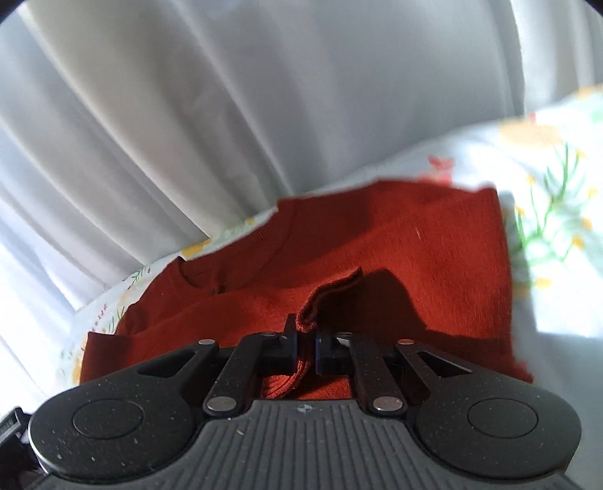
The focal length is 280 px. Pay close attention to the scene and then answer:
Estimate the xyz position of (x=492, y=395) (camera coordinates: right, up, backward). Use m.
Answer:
(0.046, -0.034, -0.052)

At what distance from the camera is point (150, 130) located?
0.818 ft

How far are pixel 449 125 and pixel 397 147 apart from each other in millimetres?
72

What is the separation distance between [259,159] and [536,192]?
29.2 centimetres

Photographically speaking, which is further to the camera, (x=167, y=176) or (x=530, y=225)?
(x=167, y=176)

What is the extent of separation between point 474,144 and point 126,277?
586mm

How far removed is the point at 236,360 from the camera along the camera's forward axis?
0.251 feet

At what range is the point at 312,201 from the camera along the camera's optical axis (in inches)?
10.07

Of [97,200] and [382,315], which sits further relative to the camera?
[97,200]

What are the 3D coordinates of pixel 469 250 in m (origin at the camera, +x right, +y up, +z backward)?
(0.095, 0.004, -0.145)

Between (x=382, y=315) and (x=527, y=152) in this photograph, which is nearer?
(x=382, y=315)

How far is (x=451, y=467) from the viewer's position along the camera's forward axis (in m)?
0.04

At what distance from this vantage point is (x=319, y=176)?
1.117ft

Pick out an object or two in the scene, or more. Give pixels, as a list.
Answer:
- sweater [324,298]

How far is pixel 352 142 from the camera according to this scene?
0.30m

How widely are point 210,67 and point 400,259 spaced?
0.26 meters

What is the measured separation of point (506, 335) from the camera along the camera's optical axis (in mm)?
106

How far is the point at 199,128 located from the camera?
0.893ft
